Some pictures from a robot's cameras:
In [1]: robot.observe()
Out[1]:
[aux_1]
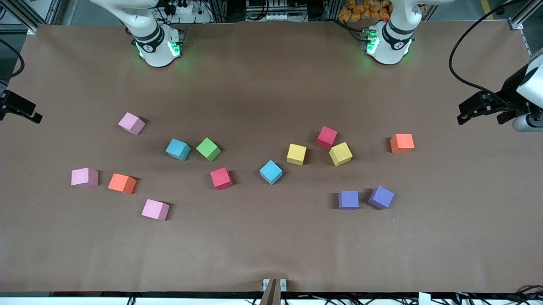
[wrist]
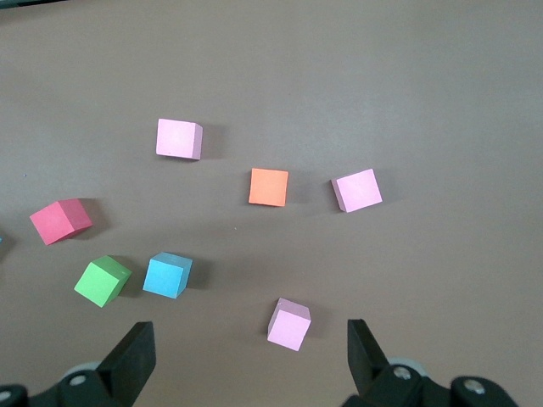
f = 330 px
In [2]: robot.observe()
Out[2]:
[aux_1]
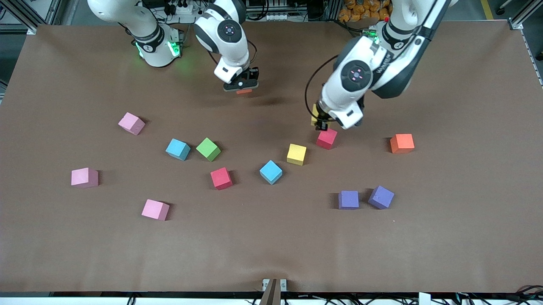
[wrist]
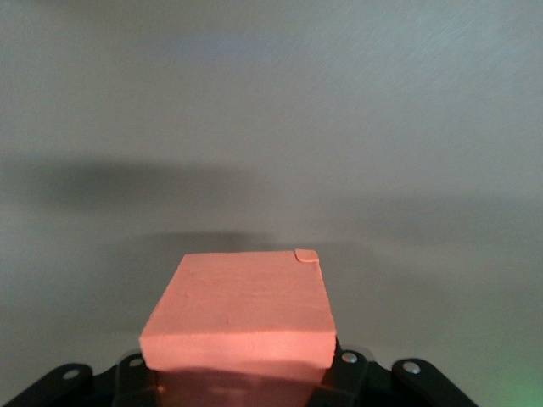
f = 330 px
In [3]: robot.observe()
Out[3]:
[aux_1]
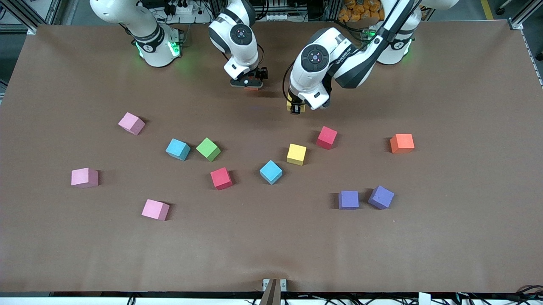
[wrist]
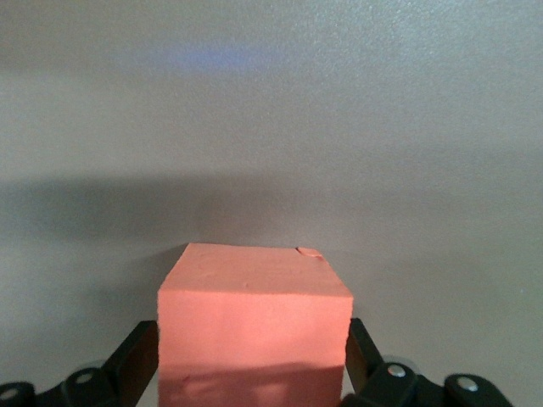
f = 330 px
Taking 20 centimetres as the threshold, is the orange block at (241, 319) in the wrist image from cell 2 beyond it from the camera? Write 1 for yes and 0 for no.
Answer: 0
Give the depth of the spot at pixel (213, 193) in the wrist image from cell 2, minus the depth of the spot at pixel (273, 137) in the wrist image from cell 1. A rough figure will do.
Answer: -39 centimetres
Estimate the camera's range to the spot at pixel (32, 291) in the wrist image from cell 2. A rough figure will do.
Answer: 24 centimetres
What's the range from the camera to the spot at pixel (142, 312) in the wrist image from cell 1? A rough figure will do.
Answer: 64 centimetres
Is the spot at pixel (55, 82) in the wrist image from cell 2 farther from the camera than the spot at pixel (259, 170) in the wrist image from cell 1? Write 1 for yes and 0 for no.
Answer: 0
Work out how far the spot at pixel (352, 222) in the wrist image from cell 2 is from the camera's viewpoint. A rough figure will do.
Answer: 22 centimetres
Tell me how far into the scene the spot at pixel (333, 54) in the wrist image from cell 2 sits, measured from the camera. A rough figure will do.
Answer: 19 centimetres
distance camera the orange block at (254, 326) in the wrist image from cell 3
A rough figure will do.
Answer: 11 centimetres
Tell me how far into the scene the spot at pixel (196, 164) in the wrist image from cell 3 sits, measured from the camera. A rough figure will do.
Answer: 15 centimetres
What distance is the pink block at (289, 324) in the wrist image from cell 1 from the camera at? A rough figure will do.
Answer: 57 centimetres
